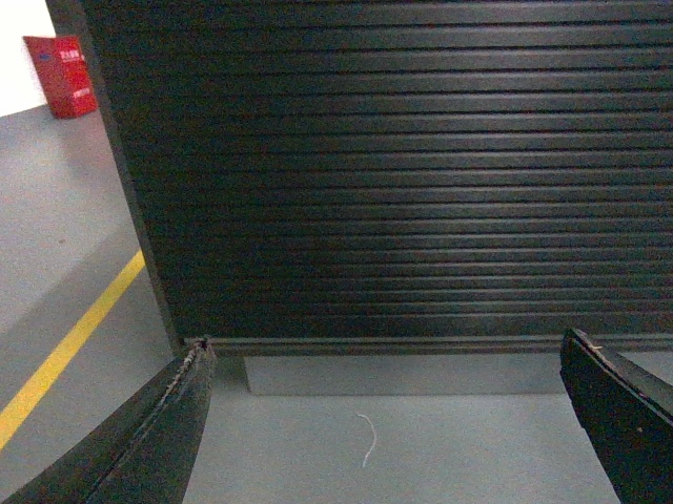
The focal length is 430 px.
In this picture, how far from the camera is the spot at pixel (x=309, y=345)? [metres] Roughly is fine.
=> Approximately 0.67 metres.
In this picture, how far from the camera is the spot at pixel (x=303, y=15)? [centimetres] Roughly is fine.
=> It's roughly 44 centimetres from the lens.
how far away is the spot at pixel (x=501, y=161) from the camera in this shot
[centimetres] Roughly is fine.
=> 51 centimetres, roughly.
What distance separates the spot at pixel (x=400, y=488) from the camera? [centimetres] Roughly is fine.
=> About 64 centimetres from the camera.
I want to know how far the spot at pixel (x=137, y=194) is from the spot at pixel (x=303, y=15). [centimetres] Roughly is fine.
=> That's roughly 30 centimetres.
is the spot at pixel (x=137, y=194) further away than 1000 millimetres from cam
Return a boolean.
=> false
